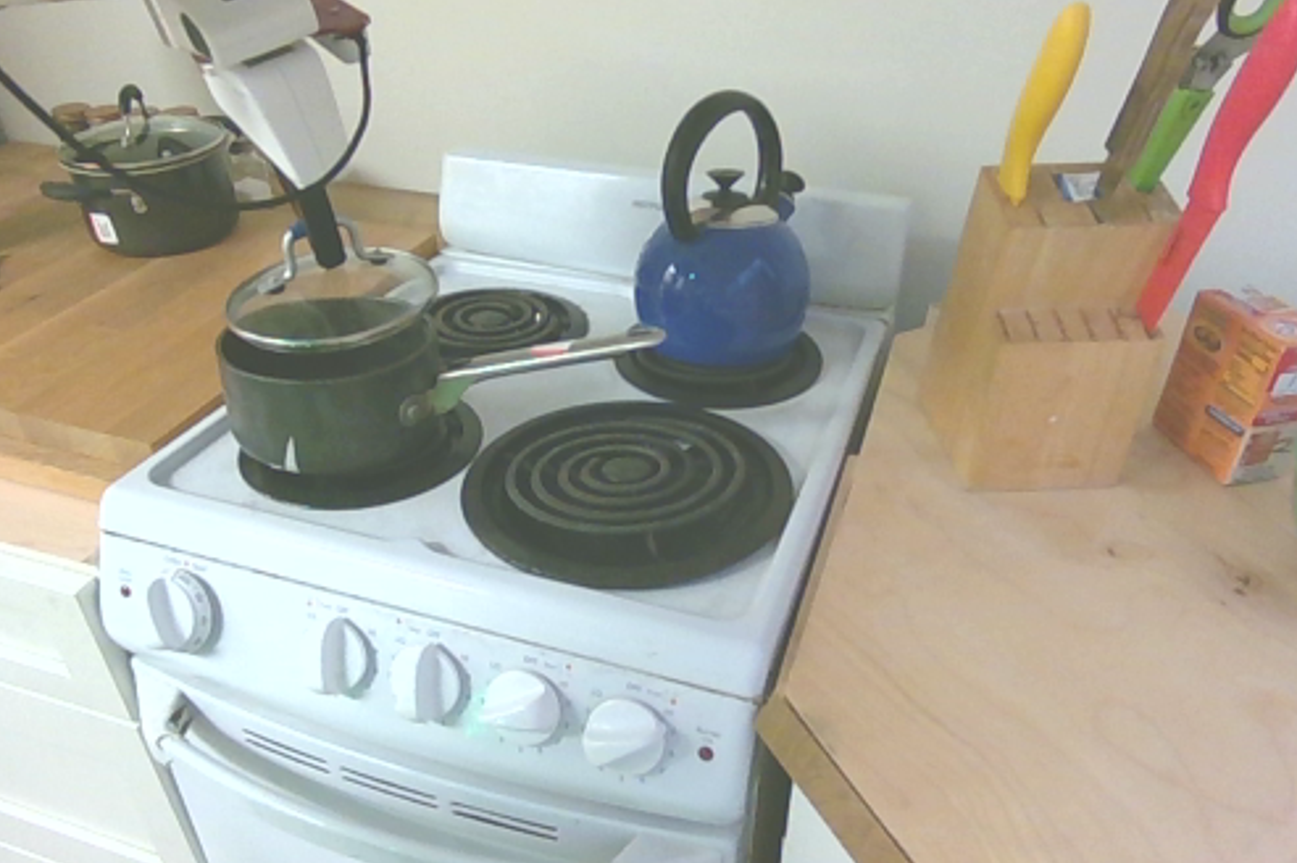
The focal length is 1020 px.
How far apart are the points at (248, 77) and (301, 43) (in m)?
0.038
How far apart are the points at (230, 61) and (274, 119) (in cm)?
3.7
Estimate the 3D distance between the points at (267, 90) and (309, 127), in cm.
2.9
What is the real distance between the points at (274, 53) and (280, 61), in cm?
0.7
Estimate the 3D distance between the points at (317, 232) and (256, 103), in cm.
14.8
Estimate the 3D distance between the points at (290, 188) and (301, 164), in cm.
9.2
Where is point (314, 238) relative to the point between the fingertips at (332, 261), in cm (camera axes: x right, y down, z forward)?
-0.5, -1.1, -2.9
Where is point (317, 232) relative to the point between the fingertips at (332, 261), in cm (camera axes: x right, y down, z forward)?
-0.2, -1.4, -3.1
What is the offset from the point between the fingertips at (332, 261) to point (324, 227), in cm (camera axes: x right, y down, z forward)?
0.3, -1.8, -3.0
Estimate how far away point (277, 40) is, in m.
0.567
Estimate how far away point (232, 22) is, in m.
0.557
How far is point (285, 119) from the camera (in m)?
0.581
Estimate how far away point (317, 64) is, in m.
0.581
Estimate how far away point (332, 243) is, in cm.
72.7
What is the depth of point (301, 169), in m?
0.598
